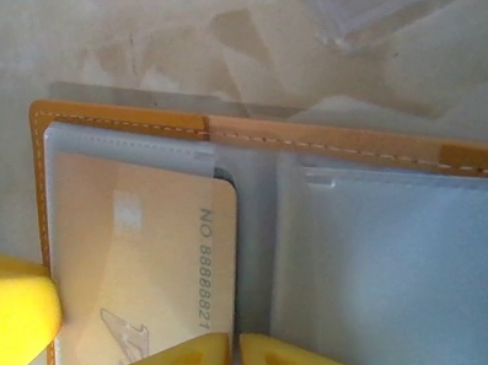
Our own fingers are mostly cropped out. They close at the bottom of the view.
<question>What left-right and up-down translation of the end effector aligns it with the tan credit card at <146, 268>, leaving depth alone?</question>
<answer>1.9 cm to the left; 0.9 cm up.</answer>
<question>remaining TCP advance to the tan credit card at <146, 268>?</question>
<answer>1.6 cm.</answer>
